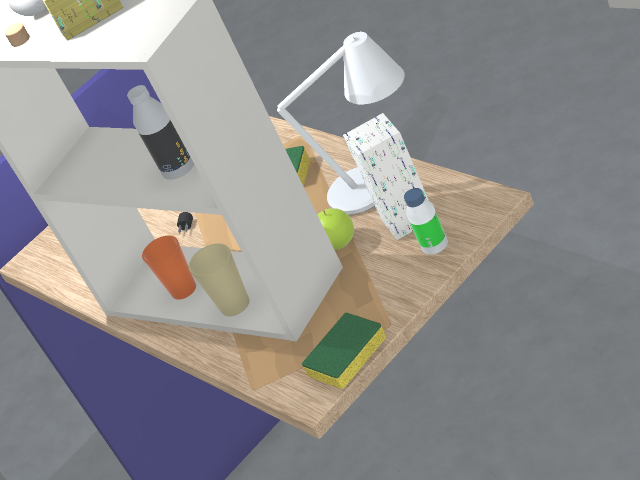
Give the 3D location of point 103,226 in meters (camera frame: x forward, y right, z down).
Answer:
(2.548, -0.361, -0.023)

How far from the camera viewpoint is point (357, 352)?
7.386ft

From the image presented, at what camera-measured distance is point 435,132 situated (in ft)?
13.143

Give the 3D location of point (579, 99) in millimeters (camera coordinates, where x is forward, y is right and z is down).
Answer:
(3887, 661, -358)

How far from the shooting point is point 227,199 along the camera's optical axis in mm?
2195

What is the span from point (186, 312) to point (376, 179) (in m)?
0.390

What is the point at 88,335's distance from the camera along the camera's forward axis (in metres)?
2.988

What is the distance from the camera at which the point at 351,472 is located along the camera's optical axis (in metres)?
3.230

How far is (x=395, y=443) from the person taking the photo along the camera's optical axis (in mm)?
3245

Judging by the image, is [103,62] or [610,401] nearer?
[103,62]

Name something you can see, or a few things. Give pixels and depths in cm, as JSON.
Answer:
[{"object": "bottle", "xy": [425, 222], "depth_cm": 235.6}, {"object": "cup", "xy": [220, 278], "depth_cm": 238.3}]

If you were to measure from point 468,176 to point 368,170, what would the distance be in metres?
0.222

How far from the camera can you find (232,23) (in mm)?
4818

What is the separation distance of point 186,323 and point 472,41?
200.8cm

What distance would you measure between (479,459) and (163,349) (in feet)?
3.020

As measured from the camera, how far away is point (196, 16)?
82.98 inches

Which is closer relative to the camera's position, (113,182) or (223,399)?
(113,182)
